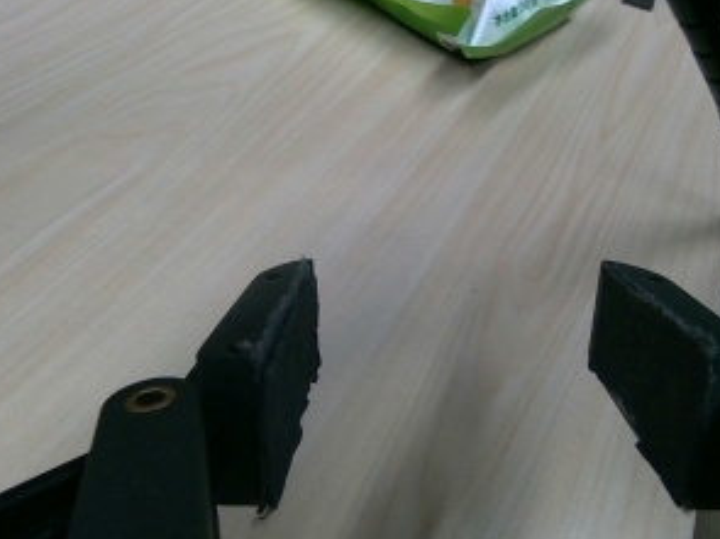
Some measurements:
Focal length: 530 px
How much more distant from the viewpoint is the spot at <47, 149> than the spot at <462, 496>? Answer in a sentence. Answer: Depth difference is 7.7 centimeters.
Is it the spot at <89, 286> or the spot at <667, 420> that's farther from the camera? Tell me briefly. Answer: The spot at <89, 286>, by depth.
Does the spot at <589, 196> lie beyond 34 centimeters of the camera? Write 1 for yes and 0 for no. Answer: 0
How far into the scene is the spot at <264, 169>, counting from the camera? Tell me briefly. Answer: Estimated at 22.3 centimeters.
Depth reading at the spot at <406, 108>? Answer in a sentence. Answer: That's 25.4 centimeters.
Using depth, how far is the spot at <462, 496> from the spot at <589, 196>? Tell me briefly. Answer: 14.2 centimeters
